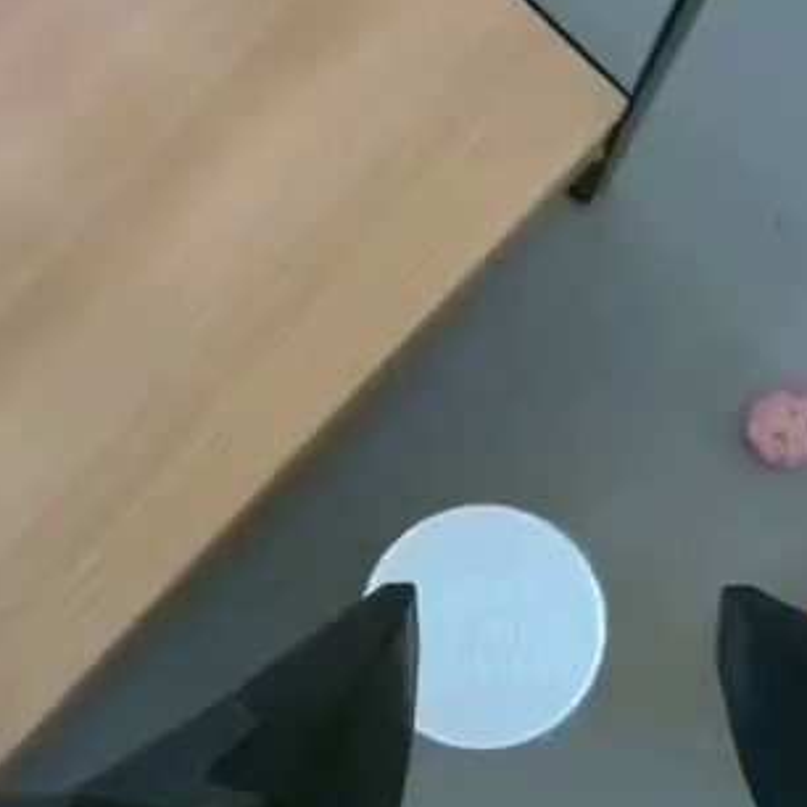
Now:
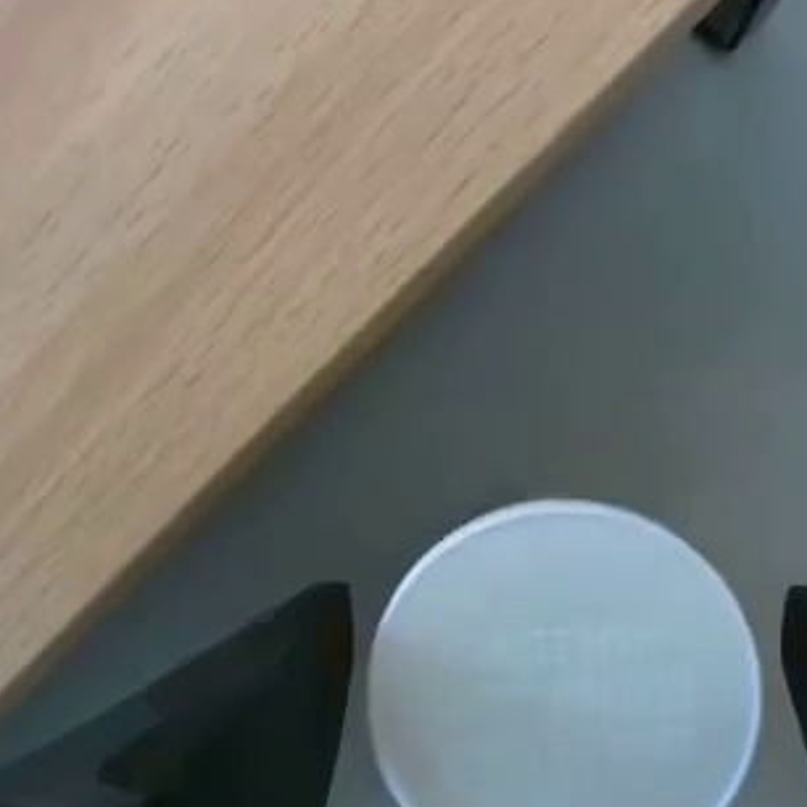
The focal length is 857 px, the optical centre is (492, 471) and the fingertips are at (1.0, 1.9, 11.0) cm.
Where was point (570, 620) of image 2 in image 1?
[488, 586]
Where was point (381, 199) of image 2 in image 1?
[354, 319]
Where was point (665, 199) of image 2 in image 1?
[550, 306]
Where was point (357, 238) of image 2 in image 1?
[338, 346]
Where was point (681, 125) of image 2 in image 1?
[559, 254]
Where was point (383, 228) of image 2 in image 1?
[356, 338]
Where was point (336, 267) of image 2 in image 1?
[323, 366]
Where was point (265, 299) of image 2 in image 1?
[275, 390]
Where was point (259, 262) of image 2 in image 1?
[270, 367]
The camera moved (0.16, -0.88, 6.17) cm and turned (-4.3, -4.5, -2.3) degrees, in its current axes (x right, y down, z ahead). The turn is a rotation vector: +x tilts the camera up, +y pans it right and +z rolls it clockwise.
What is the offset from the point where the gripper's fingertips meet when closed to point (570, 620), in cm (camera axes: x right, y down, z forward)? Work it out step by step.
Same point in image 1: (488, 586)
Lens distortion: small
Corrected for the turn = (488, 586) rotated by (4.3, 4.5, 2.3) degrees = (552, 522)
Parallax in y = 522 - 620 = -98 px
Pixels from centre = 522 - 471 = 51 px
Depth = (focal length * move down - pixels from centre * move ahead) / parallax = (857 * (-0.88) - 51 * 6.17) / (-98) = (-754.16 - 314.67) / (-98) = -1068.83 / (-98) = 10.9 cm
Right of the camera = (x - centre x) * depth / focal length = (570 - 492) * 10.9 / 857 = 1.0 cm
Down from the camera = (y - centre y) * depth / focal length = (620 - 471) * 10.9 / 857 = 1.9 cm
From the fingertips = (right, down, depth) - fingertips = (1.0, 1.9, 10.9) - (1.0, 1.9, 11.0) = (0.0, 0.0, -0.1) cm
Would closing now pinch that exact spot? yes
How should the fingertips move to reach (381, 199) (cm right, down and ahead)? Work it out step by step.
Same point in image 1: (354, 319)
Lens distortion: small
Corrected for the turn = (354, 319) rotated by (4.3, 4.5, 2.3) degrees = (428, 249)
Parallax in y = 249 - 199 = 50 px
Pixels from centre = 249 - 471 = -222 px
Depth = (focal length * move down - pixels from centre * move ahead) / parallax = (857 * (-0.88) - (-222) * 6.17) / 50 = (-754.16 - (-1369.74)) / 50 = 615.58 / 50 = 12.3 cm
Right of the camera = (x - centre x) * depth / focal length = (381 - 492) * 12.3 / 857 = -1.6 cm
Down from the camera = (y - centre y) * depth / focal length = (199 - 471) * 12.3 / 857 = -3.9 cm
From the fingertips = (right, down, depth) - fingertips = (-1.6, -3.9, 12.3) - (1.0, 1.9, 11.0) = (-2.6, -5.8, 1.3) cm
Would closing now pinch that exact spot? no
